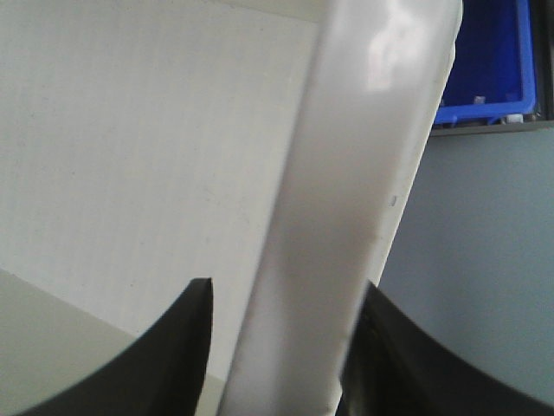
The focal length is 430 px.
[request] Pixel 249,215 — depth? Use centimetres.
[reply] 29.6 cm from the camera.
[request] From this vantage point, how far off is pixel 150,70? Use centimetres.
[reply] Approximately 31.3 cm.
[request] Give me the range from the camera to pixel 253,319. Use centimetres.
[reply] 8.0 cm.
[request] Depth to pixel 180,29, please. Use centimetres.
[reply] It's about 30.7 cm away.
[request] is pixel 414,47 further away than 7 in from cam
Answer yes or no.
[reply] No.
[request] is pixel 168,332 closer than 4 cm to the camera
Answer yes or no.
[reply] No.
